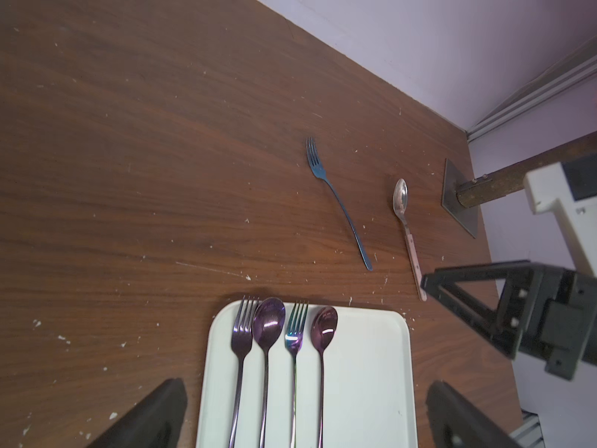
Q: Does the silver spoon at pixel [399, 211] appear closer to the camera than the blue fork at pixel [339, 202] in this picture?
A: No.
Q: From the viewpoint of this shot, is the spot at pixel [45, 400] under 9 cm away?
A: No.
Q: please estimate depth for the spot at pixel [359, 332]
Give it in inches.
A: 14.7 in.
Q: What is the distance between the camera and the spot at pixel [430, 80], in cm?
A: 65.5 cm.
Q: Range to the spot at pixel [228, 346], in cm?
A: 27.5 cm.
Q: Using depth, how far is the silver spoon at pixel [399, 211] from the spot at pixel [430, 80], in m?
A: 0.379 m.
